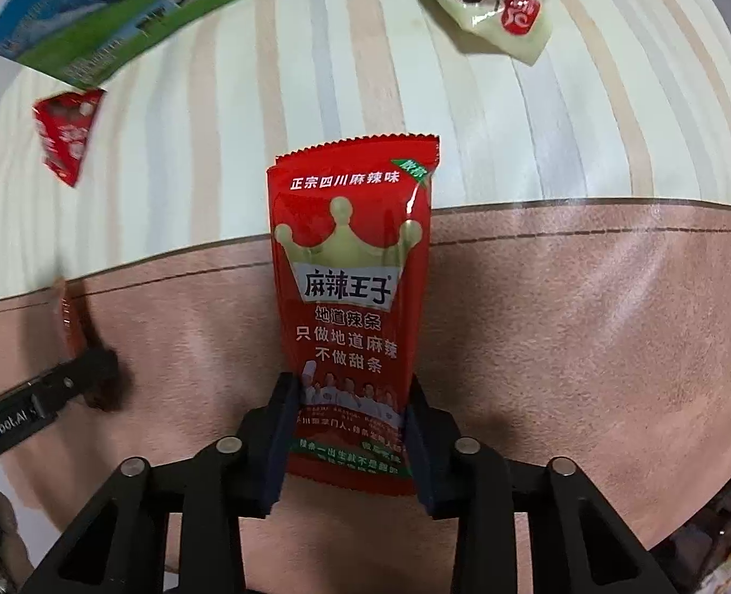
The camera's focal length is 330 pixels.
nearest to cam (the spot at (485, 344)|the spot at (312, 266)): spot at (312, 266)
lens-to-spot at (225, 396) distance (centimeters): 14.7
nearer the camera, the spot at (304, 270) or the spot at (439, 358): spot at (304, 270)
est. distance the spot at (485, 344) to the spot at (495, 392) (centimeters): 2.1
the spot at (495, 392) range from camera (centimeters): 12.2
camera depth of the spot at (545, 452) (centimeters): 11.9
